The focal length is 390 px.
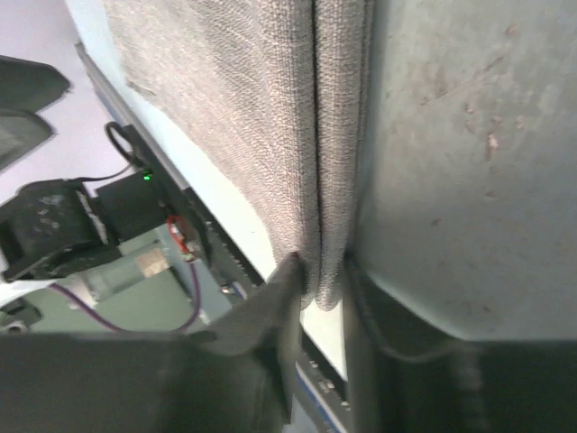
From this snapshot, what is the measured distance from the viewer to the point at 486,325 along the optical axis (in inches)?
3.91

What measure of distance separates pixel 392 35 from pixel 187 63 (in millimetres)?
137

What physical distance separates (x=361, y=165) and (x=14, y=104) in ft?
0.58

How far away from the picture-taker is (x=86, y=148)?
69.5 centimetres

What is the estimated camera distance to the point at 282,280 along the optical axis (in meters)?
0.11

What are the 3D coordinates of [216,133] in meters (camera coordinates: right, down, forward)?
(-0.035, -0.042, 0.200)

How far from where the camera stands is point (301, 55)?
0.09m

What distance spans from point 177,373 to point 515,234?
74mm

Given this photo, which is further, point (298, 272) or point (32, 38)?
point (32, 38)

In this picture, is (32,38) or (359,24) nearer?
(359,24)

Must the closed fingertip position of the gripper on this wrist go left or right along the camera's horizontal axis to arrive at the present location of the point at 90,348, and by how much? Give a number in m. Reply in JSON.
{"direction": "left", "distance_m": 0.030}

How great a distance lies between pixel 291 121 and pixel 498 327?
0.08 m

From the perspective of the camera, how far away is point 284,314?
89 mm

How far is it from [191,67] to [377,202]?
124mm

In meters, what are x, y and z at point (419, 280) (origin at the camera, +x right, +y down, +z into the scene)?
(0.041, 0.020, 0.117)

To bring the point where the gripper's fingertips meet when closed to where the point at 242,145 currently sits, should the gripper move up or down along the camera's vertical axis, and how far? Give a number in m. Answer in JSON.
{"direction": "up", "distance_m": 0.048}

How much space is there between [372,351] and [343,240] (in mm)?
72

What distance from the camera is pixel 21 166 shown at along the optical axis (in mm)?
653

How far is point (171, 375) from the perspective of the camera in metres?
0.03

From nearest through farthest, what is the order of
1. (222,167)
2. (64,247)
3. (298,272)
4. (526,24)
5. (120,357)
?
(120,357), (526,24), (298,272), (222,167), (64,247)

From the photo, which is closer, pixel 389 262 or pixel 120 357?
pixel 120 357

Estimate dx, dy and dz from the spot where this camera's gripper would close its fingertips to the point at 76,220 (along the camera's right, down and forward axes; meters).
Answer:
(-0.209, -0.013, 0.230)

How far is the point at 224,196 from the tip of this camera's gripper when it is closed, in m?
0.13

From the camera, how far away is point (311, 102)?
0.337 ft

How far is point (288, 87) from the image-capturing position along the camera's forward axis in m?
0.10

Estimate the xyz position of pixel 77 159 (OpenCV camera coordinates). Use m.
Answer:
(-0.359, -0.098, 0.698)

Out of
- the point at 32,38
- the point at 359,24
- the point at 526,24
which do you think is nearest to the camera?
the point at 526,24
